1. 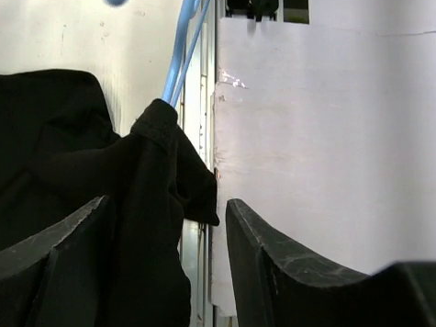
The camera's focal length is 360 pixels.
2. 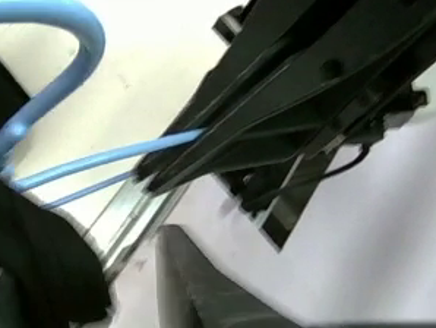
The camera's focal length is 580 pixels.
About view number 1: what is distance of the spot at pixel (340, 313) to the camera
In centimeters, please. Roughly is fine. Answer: 5 centimeters
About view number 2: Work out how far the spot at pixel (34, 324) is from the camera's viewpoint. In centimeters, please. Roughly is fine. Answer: 13 centimeters
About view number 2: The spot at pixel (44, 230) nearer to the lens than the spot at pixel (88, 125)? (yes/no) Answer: Yes
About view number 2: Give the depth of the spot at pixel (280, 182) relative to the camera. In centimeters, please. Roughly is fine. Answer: 59 centimeters
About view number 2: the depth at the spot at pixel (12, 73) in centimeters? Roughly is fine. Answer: 43 centimeters
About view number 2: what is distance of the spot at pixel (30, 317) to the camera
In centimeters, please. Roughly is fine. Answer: 13 centimeters
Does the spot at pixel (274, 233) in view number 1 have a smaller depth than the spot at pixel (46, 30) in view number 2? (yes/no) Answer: Yes
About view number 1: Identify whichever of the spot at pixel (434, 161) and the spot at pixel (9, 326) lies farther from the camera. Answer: The spot at pixel (434, 161)
